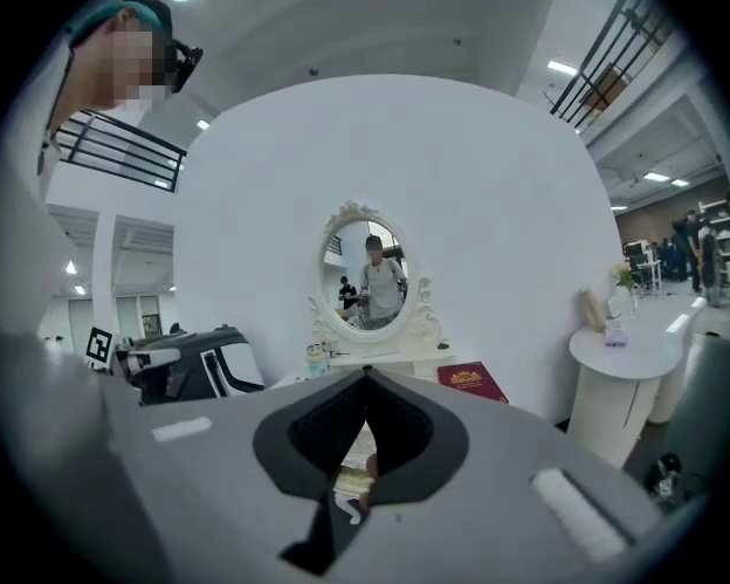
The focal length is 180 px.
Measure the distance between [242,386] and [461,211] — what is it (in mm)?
1387

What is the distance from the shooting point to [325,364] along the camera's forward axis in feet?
2.258

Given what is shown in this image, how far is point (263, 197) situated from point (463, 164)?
1182 mm

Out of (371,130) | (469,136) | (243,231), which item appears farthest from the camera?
(243,231)

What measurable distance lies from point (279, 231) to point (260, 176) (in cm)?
48.2

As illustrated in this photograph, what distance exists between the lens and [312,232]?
2.960 feet

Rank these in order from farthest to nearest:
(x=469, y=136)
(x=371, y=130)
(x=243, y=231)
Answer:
(x=243, y=231) > (x=371, y=130) > (x=469, y=136)

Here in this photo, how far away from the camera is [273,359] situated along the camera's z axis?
1.001 m

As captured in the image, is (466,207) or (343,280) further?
(343,280)

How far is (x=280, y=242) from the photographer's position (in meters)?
0.955

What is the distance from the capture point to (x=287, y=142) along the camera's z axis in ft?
3.038

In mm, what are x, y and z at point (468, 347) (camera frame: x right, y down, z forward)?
(474, 255, 725)

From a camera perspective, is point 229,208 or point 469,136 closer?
point 469,136

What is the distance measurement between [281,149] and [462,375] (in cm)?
159.8

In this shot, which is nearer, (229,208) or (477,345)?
(477,345)

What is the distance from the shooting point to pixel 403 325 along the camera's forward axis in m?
0.810

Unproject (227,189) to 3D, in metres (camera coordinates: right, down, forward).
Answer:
(-1.080, -0.799, 1.061)

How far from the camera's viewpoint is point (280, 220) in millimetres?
950

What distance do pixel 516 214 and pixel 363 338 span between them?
0.965 meters

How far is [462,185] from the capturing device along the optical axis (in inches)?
27.75

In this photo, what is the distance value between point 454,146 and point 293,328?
1.320m

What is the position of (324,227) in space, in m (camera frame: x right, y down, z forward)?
(-0.213, -0.339, 0.888)

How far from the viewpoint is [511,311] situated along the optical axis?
671mm
